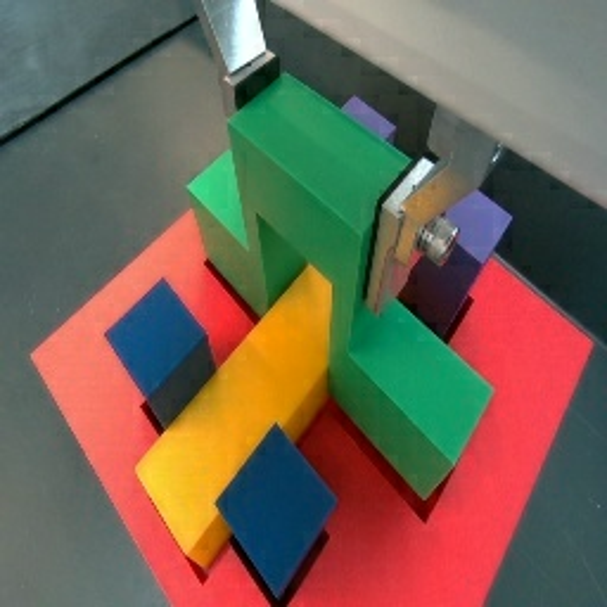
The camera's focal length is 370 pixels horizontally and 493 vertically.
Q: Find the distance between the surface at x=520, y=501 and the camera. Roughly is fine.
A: Roughly 18 centimeters.
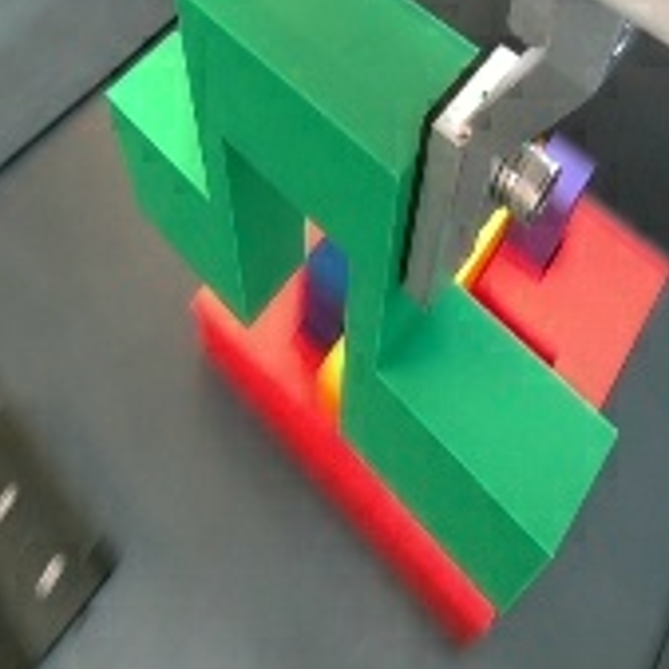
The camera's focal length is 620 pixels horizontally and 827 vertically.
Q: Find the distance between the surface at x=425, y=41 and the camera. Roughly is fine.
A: Roughly 12 centimeters.
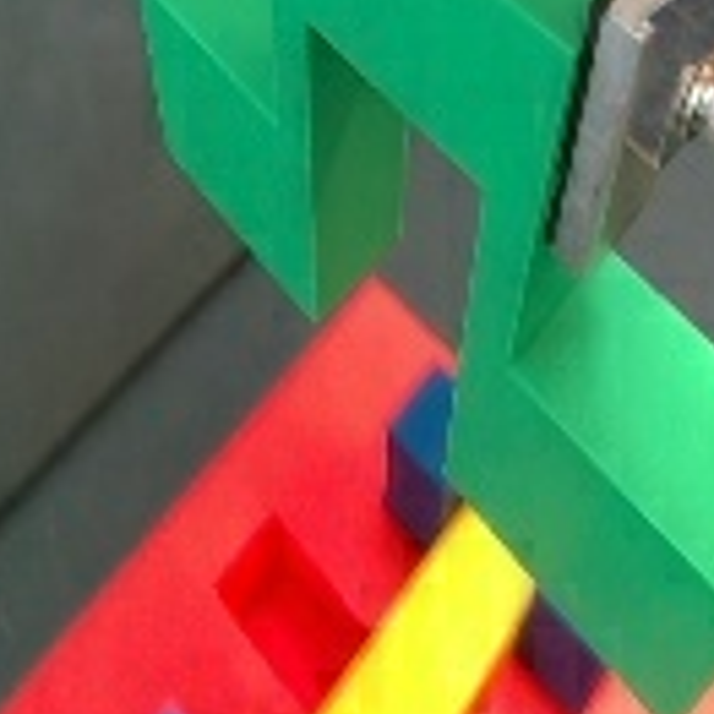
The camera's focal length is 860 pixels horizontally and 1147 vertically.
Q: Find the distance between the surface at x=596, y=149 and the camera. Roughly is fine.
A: Roughly 12 centimeters.
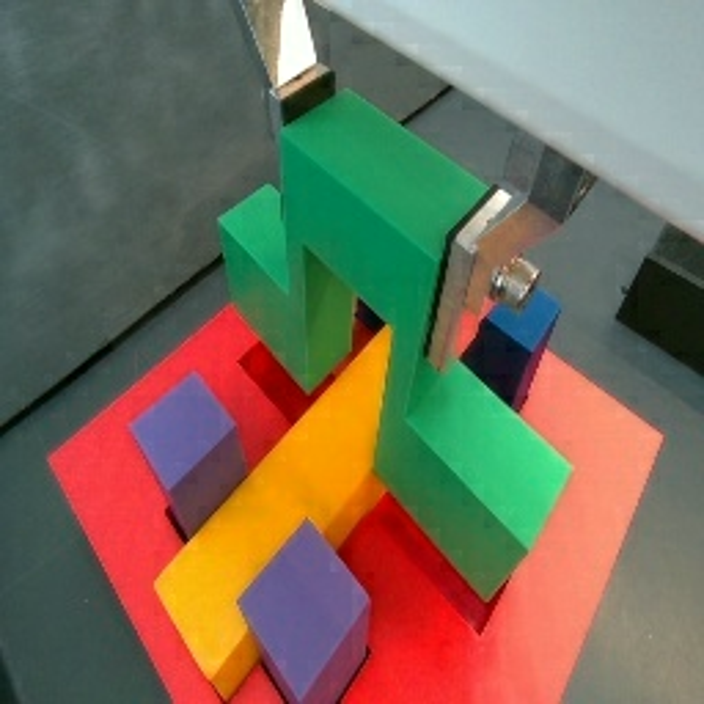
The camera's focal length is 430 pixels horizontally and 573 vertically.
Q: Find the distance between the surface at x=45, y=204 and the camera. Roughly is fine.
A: Roughly 31 centimeters.
